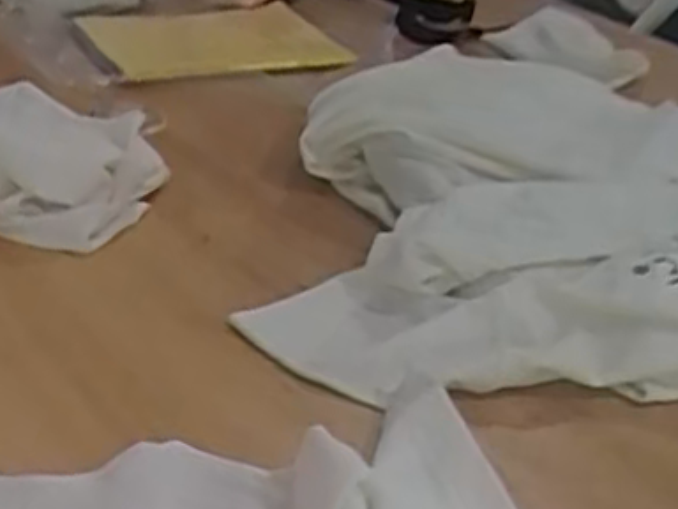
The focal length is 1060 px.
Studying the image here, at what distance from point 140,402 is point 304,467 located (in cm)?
11.2

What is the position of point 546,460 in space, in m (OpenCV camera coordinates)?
(0.114, 0.114, 0.606)

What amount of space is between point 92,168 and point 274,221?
0.15 m

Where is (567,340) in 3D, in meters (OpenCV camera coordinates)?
(0.136, 0.051, 0.659)

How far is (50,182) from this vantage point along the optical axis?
2.396ft

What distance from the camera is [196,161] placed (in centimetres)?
88.3

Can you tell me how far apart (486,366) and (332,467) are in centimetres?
15.2

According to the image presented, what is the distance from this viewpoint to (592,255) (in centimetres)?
72.2

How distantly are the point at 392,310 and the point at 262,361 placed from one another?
9.3 cm

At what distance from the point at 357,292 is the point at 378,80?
22.0cm

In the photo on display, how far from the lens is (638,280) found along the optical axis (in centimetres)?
67.4

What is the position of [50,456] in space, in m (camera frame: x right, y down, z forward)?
(-0.148, 0.104, 0.535)

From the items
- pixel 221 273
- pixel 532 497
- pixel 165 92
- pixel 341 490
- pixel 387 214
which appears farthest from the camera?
pixel 165 92

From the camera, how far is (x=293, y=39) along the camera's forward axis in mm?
1220

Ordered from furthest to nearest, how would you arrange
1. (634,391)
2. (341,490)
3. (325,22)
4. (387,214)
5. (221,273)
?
1. (325,22)
2. (387,214)
3. (221,273)
4. (634,391)
5. (341,490)

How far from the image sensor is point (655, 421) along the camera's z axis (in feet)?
2.12

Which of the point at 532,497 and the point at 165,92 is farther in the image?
the point at 165,92

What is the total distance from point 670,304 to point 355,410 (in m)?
0.20

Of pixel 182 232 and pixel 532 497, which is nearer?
pixel 532 497

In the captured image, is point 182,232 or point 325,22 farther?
point 325,22

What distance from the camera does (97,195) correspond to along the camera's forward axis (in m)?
0.76

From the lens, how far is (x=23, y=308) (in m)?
0.65

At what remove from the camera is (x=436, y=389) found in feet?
1.96
